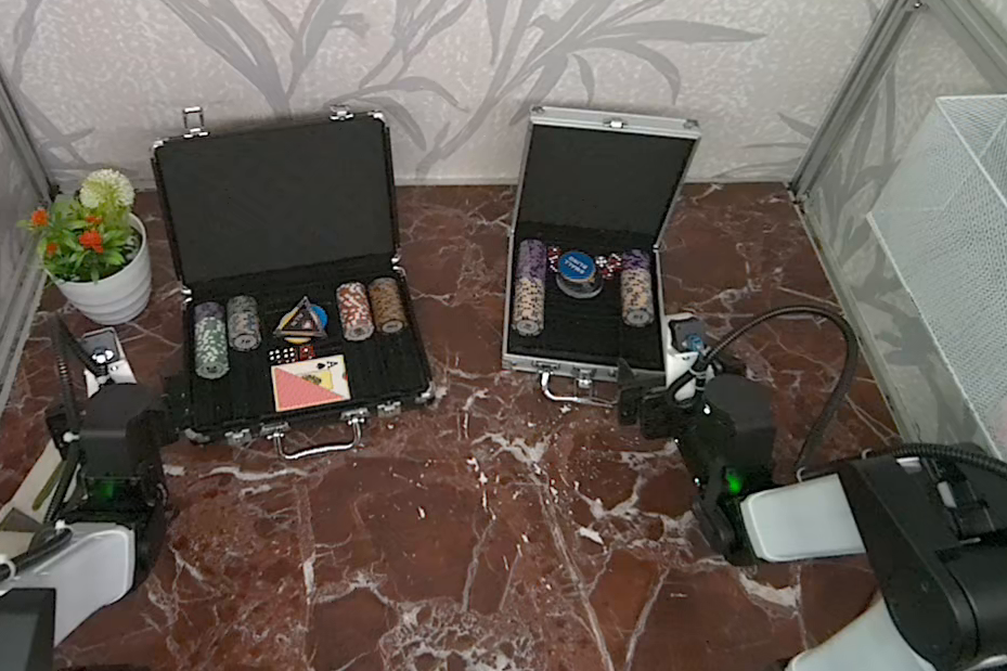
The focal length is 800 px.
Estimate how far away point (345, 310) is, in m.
1.034
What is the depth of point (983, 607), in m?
0.455
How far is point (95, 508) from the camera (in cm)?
70.4
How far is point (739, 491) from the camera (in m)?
0.751
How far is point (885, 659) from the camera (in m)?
0.544
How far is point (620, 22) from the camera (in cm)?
106.2
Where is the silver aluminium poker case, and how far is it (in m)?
(594, 206), 1.066 m
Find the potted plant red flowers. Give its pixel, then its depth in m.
(92, 237), 0.963 m
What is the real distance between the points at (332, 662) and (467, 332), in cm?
43.5
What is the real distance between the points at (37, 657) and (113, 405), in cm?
27.4
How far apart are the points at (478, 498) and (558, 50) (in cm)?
60.5
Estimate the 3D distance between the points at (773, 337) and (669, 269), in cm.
15.9
